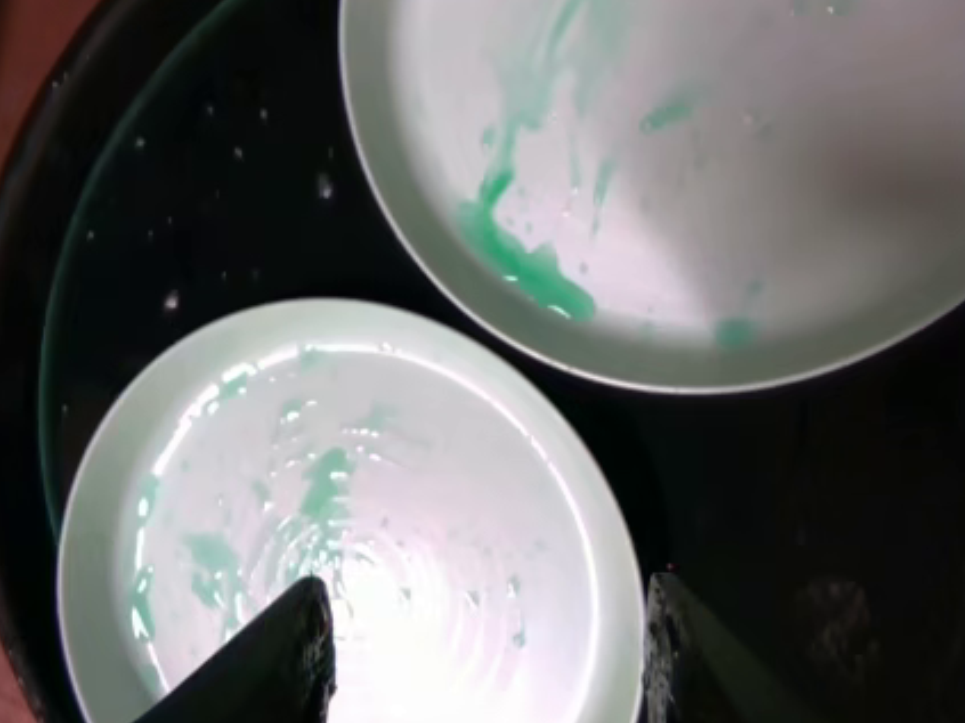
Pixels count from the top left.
- Determine whether the smeared plate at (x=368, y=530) is positioned to the right of the gripper in the frame. Yes or no?
- No.
- In the left-right direction, how far is the black tray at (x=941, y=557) from the fingers?
- 12.1 centimeters to the right.
